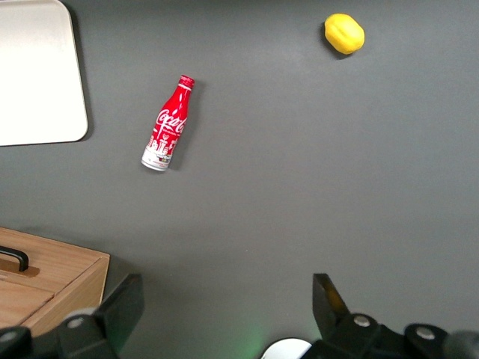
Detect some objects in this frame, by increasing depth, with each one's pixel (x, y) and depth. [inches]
wooden drawer box: [60, 279], 20.3 in
yellow lemon: [341, 31], 20.5 in
red coca-cola bottle: [171, 121], 21.4 in
white tray: [42, 100], 22.7 in

